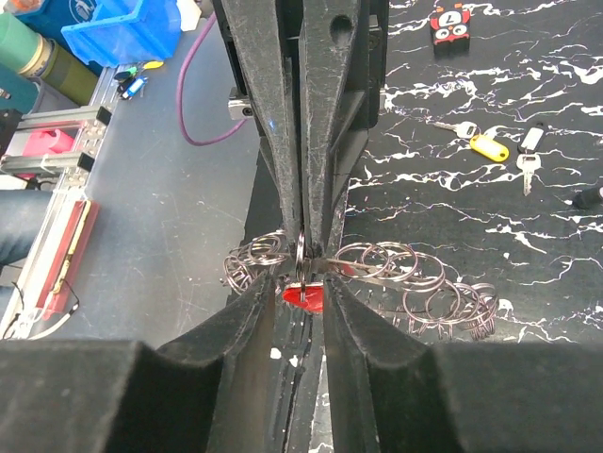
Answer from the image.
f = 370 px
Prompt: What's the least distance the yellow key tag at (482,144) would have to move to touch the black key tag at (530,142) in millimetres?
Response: 10 millimetres

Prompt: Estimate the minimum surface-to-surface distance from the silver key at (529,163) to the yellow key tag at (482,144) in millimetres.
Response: 11 millimetres

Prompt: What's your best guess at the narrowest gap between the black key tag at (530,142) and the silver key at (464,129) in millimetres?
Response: 52 millimetres

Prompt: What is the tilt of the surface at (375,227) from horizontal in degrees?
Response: 0°

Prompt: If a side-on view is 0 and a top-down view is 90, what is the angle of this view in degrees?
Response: 61°

